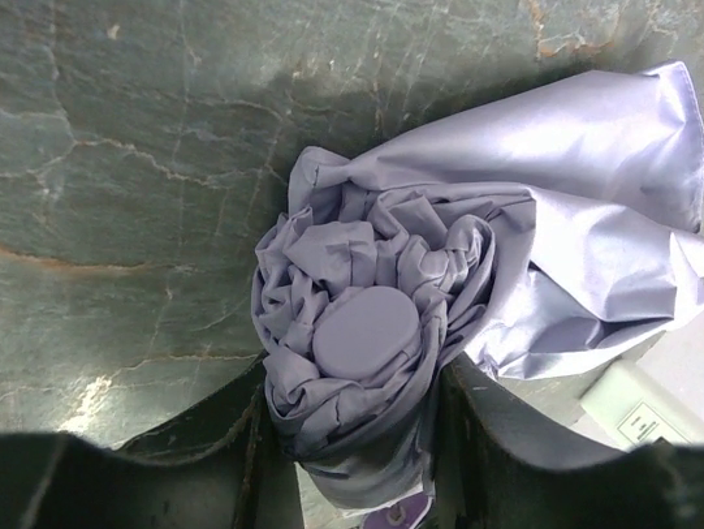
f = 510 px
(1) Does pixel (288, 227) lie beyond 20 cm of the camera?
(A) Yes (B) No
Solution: (B) No
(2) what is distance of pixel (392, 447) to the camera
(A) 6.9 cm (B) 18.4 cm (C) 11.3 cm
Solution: (C) 11.3 cm
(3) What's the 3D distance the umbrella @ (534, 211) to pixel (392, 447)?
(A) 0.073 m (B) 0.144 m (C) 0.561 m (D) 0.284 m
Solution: (A) 0.073 m
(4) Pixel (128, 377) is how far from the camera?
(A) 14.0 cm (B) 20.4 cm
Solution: (A) 14.0 cm
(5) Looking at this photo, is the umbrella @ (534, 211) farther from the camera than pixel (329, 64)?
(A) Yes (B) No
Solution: (A) Yes
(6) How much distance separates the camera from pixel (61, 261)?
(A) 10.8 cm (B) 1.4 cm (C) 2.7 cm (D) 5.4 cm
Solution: (A) 10.8 cm
